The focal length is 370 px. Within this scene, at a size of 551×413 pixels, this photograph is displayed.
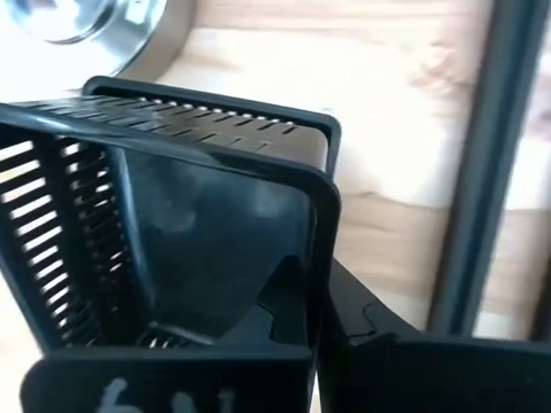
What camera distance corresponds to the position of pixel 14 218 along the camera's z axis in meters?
0.12

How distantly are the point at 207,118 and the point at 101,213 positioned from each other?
7.0 centimetres

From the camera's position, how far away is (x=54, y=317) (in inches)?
5.44

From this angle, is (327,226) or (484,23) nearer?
(327,226)

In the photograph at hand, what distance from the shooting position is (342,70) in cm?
21.3

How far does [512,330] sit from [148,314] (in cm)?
20.0

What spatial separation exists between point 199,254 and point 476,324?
0.540 feet

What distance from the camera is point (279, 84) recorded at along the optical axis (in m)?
0.22

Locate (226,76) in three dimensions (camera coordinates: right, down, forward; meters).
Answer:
(-0.030, -0.078, 0.224)

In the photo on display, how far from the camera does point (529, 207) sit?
0.671 ft

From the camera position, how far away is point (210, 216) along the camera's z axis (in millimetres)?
153

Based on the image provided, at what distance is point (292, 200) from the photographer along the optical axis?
0.460 feet

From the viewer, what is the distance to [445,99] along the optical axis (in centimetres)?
20.5

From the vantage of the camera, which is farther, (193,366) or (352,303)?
(352,303)

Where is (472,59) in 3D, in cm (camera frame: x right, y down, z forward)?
(10.4, -7.8, 20.1)

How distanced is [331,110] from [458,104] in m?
0.07

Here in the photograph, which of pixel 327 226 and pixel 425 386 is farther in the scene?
pixel 327 226

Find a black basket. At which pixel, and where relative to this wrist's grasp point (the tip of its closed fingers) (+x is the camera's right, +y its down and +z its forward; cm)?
[154,218], offset (-5.9, -1.4, 5.1)
